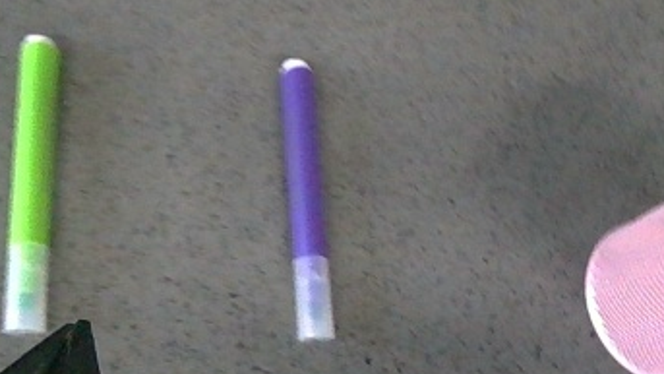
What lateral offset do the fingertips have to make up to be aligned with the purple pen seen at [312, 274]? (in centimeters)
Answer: left by 1.6cm
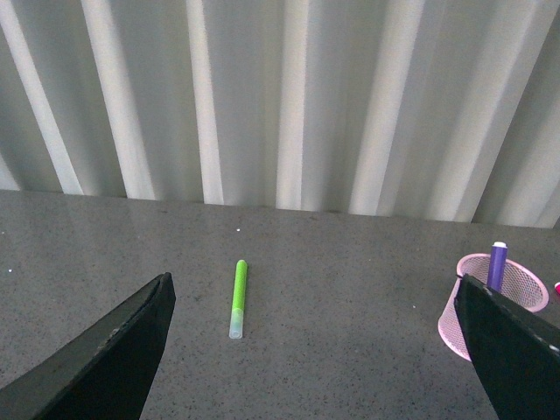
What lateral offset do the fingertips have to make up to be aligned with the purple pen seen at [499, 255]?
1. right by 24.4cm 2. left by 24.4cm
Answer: 1
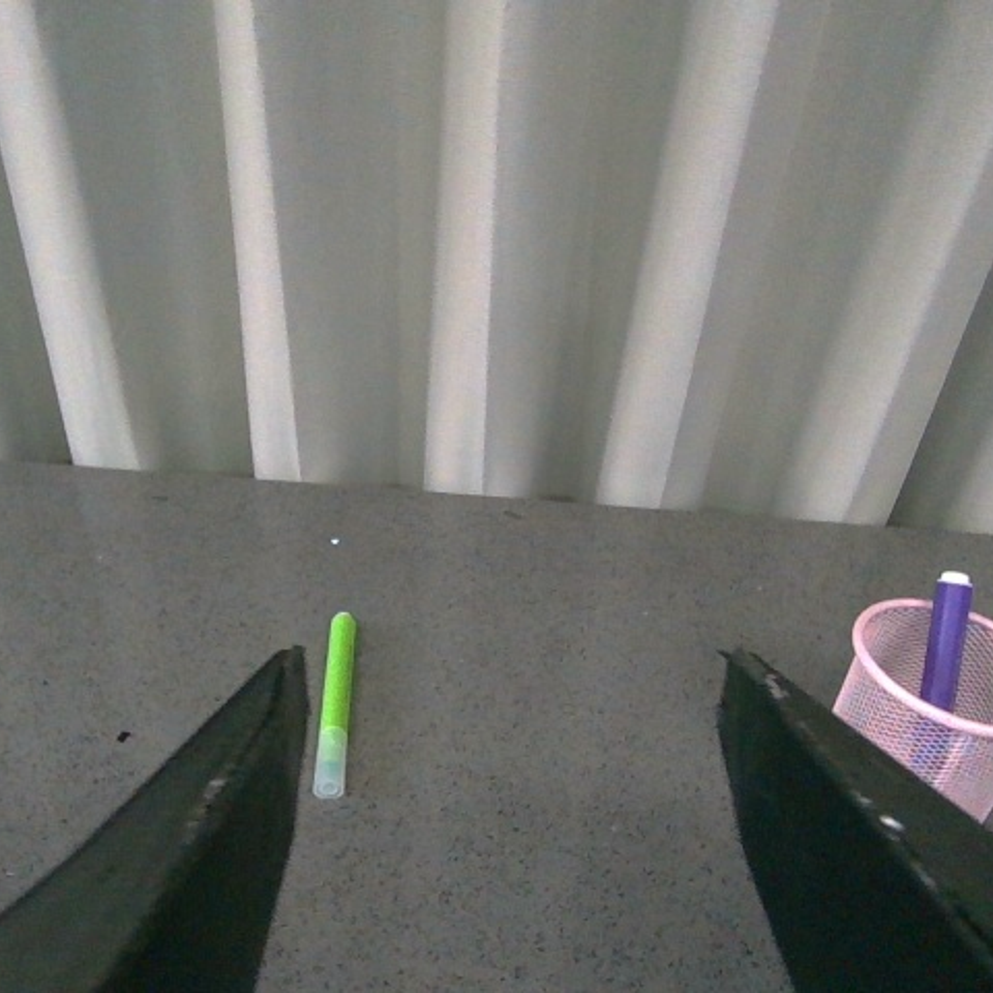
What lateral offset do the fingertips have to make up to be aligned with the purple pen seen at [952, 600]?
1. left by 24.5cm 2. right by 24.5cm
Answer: 2
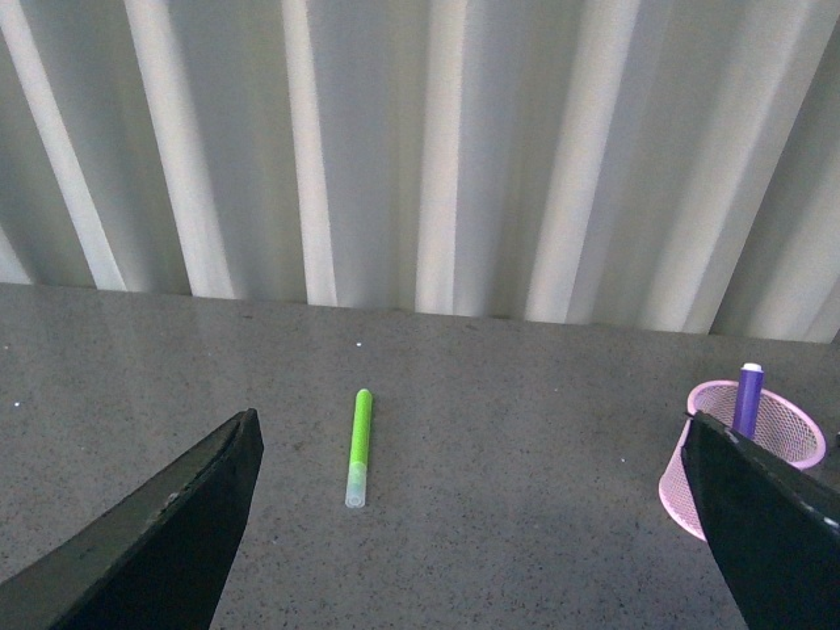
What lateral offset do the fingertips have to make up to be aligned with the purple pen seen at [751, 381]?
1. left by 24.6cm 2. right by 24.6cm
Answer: 2
